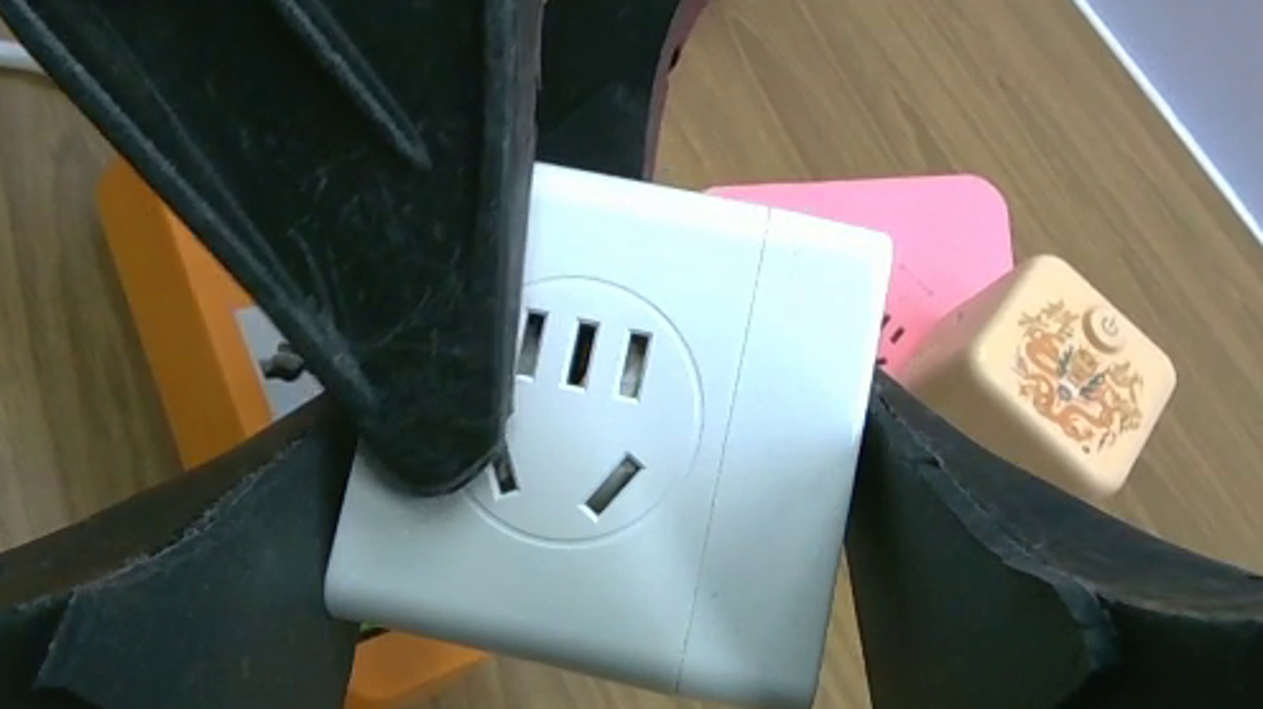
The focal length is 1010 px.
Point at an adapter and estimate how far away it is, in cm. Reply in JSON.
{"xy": [649, 544], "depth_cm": 11.4}
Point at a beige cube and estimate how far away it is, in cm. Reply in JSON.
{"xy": [1034, 365], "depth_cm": 27.7}
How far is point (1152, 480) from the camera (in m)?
0.411
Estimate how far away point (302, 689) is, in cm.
10.9
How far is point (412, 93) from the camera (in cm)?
10.7
